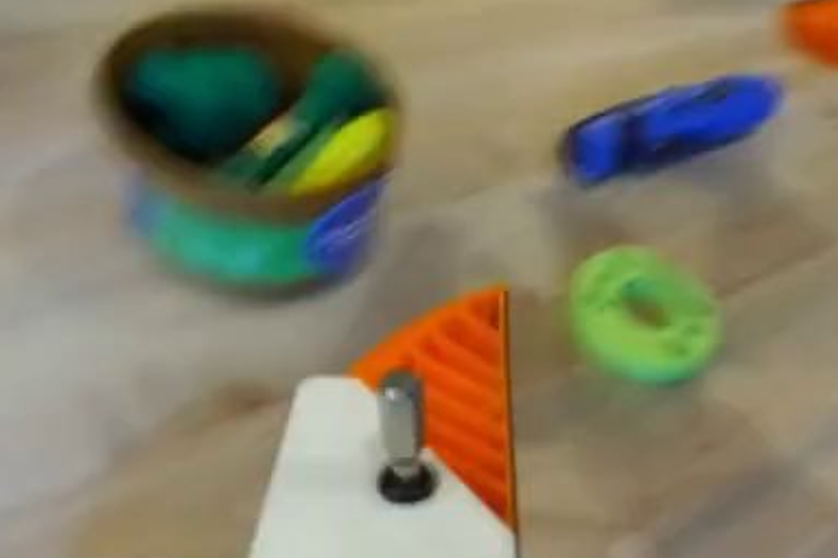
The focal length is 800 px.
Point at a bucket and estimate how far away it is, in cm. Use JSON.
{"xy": [261, 241], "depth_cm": 36.9}
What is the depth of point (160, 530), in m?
0.339
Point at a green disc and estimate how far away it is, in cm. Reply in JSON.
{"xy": [644, 316], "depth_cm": 48.2}
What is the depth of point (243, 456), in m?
0.369
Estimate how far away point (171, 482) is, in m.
0.352
